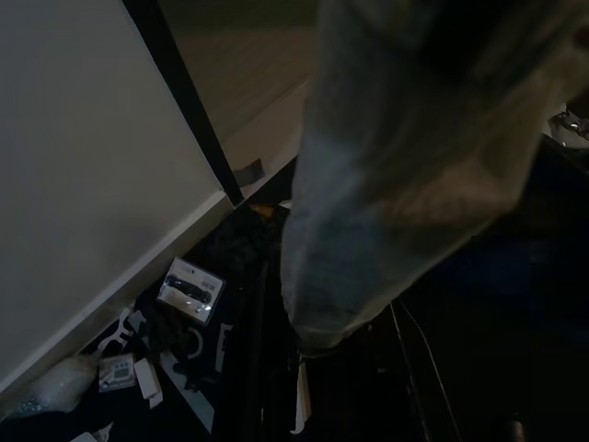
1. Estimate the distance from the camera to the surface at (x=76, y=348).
around 71.1 cm
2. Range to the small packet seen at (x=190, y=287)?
around 74.2 cm
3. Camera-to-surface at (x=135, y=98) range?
around 49.7 cm
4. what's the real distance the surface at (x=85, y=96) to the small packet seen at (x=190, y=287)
around 41.5 cm
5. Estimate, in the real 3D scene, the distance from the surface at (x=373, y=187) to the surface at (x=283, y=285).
around 2.7 cm
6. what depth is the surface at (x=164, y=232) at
around 73.9 cm
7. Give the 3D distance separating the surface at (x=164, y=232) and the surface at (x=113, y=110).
around 30.7 cm
